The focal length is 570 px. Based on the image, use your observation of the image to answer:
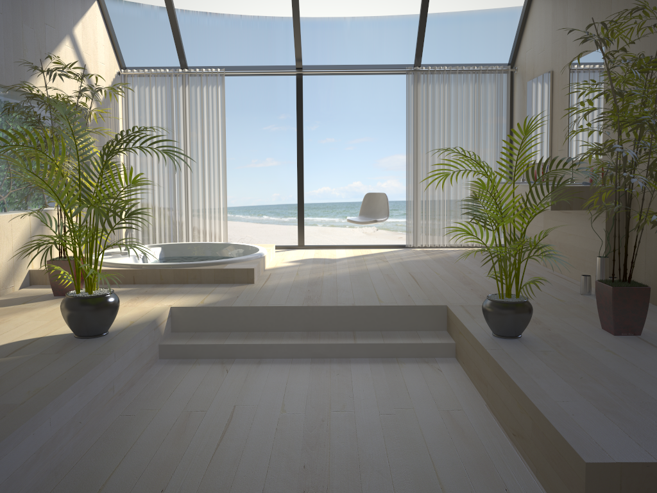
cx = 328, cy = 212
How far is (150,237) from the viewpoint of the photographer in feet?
21.8

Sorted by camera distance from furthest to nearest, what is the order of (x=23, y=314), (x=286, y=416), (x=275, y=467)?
(x=23, y=314)
(x=286, y=416)
(x=275, y=467)

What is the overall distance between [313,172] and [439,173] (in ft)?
45.3

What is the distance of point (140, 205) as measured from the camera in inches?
262

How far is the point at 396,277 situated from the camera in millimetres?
4801

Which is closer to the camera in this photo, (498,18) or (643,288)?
(643,288)

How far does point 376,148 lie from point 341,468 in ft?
49.2

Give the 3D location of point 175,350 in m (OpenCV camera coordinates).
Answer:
(-0.95, 0.85, 3.51)

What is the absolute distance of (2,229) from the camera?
422 cm

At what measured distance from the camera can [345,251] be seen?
6469 mm

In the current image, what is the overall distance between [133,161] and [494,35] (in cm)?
1244

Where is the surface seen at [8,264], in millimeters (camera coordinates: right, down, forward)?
(-2419, 395, 4287)

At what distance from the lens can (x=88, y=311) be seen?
297 cm

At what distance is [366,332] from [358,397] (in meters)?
0.89

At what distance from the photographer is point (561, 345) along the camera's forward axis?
2849 millimetres

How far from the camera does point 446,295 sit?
406 centimetres

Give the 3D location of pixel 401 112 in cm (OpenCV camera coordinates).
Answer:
(214, -294, 1667)

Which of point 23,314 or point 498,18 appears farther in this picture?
point 498,18

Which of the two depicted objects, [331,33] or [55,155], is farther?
[331,33]

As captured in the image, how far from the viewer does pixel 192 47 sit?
1596 cm

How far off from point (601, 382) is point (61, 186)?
2.69 meters

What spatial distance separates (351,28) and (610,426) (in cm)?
1598

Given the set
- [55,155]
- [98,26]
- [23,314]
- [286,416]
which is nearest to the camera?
[286,416]
